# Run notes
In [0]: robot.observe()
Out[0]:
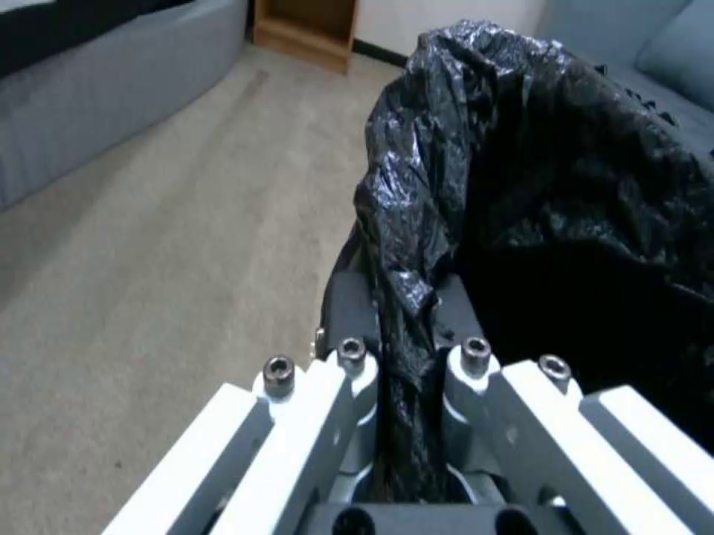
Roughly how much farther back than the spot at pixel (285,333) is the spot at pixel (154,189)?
13.7 cm
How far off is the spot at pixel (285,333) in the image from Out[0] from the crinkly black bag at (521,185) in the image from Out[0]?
51.4 cm
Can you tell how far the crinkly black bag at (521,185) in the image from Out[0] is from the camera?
16.3 cm
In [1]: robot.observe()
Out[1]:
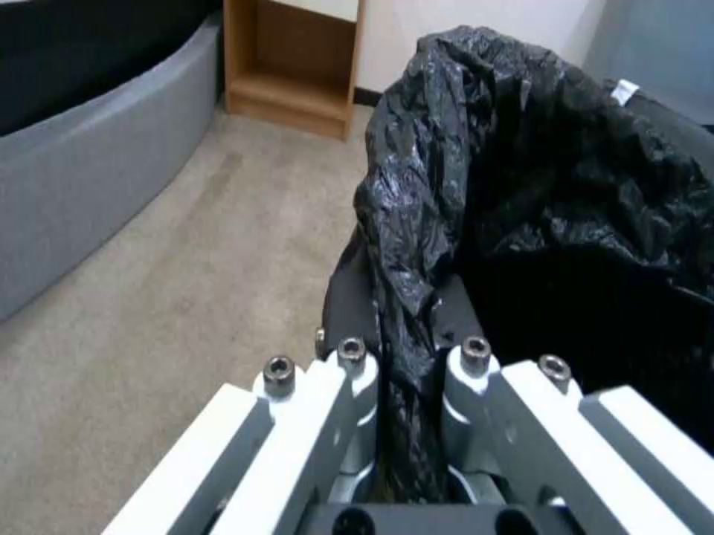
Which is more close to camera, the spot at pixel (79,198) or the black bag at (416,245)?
the black bag at (416,245)
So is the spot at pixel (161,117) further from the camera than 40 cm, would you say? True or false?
true
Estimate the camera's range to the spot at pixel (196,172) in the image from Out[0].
84.3 cm
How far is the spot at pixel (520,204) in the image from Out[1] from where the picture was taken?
16.7 cm
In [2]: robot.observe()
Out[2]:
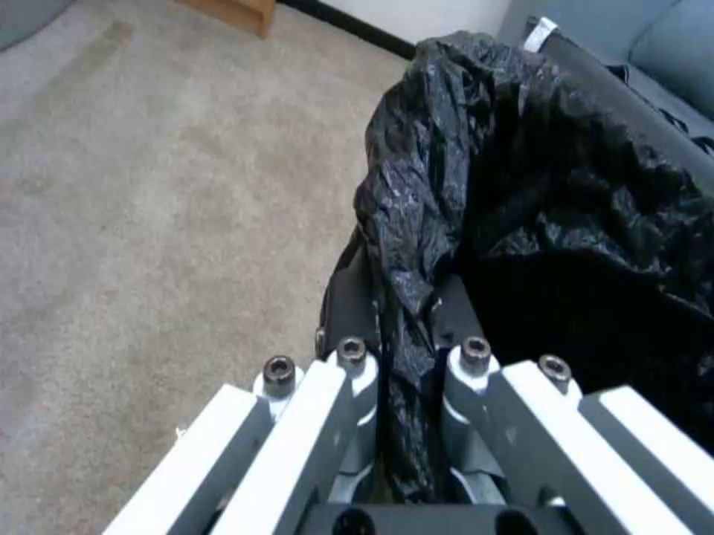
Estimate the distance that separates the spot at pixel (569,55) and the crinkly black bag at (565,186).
101.0 cm
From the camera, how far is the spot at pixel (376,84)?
117.9 cm
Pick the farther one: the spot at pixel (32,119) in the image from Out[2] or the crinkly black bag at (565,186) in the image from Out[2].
the spot at pixel (32,119) in the image from Out[2]
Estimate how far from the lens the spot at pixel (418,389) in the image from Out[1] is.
9.5 cm
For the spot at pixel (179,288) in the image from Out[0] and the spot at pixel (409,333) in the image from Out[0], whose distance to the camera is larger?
the spot at pixel (179,288) in the image from Out[0]
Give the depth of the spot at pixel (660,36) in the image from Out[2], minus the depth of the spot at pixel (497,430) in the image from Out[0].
109.6 cm
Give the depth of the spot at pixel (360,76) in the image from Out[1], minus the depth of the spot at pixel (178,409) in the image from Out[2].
102.5 cm
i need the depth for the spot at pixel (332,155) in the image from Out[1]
112.7 cm
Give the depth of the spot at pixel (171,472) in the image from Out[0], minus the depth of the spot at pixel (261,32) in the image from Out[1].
-128.8 cm
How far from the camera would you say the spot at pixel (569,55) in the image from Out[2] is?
96.3 cm
